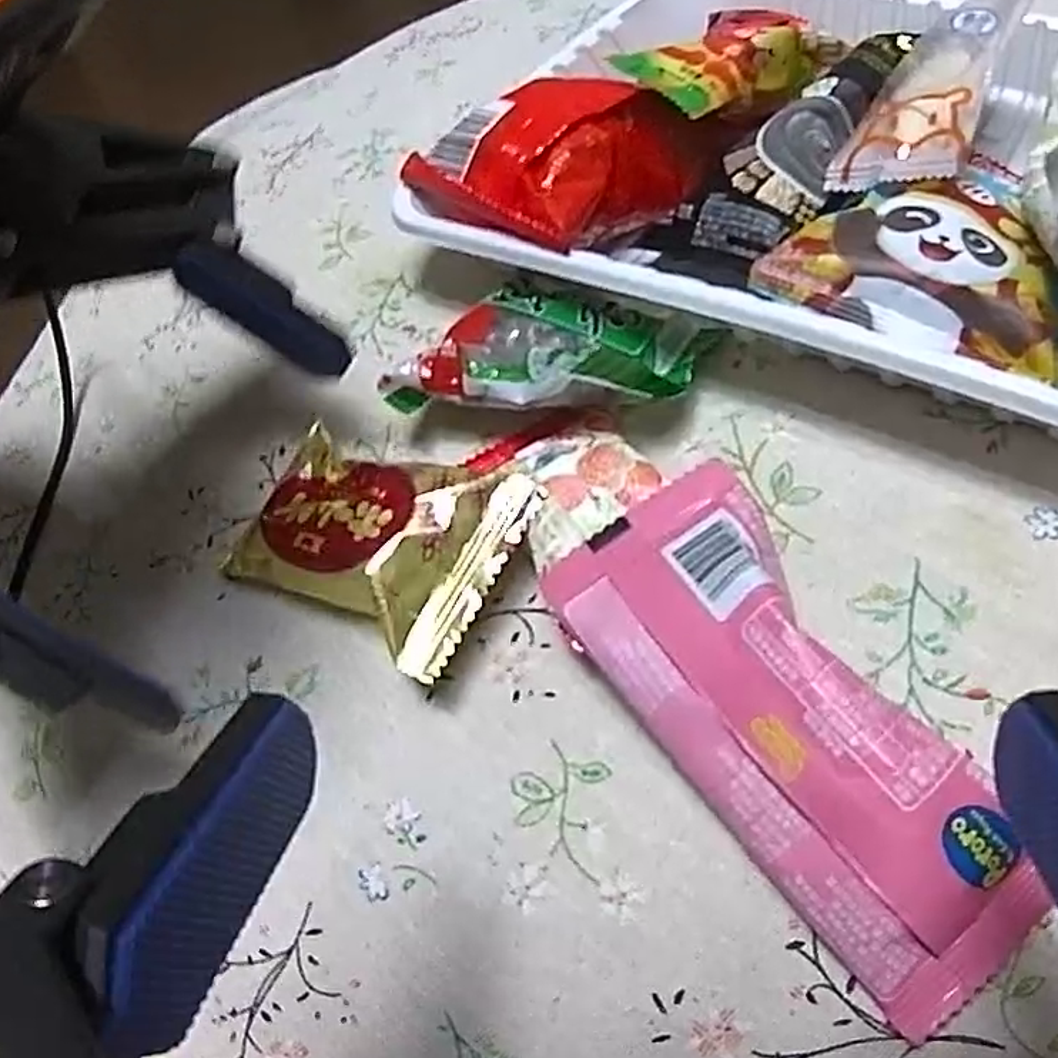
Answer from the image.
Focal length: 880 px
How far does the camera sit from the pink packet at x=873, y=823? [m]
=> 0.138 meters
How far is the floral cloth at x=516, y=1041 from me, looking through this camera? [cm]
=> 13.7 centimeters
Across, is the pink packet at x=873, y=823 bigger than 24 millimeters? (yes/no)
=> Yes
